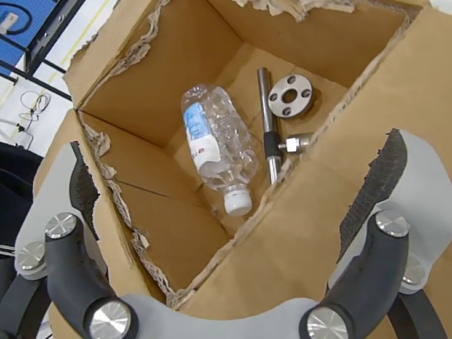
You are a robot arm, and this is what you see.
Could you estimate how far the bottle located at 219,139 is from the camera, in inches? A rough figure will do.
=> 14
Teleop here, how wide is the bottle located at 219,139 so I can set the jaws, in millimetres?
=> 77
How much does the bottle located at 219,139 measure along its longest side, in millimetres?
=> 177
